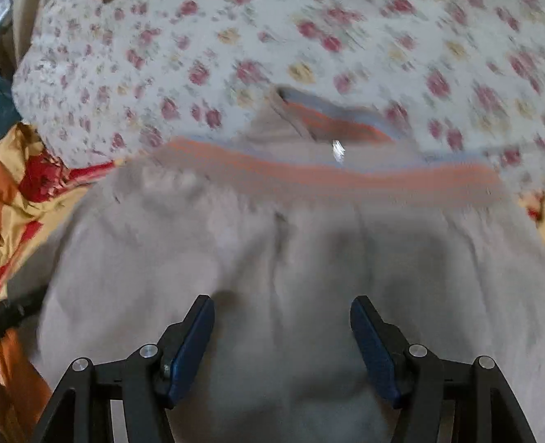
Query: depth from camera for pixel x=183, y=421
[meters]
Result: 0.089
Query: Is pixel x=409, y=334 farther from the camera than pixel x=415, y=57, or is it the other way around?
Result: pixel x=415, y=57
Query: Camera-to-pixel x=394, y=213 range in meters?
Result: 0.165
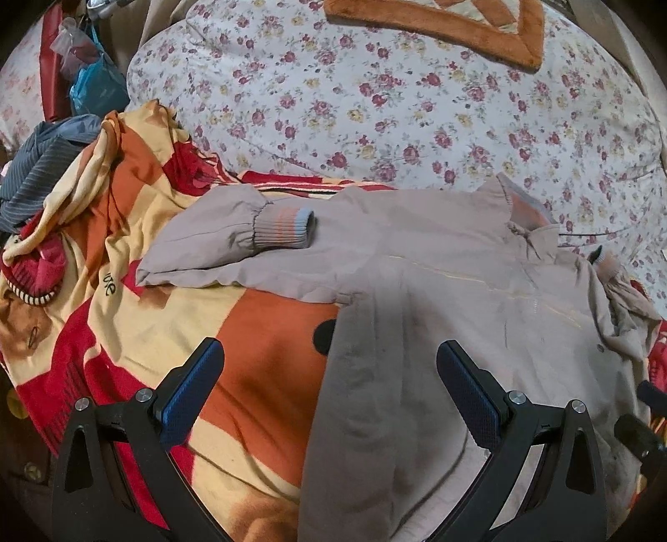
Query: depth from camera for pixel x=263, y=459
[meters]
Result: 0.139
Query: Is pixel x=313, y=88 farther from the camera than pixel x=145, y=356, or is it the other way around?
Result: pixel x=313, y=88
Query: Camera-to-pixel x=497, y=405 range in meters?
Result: 0.061
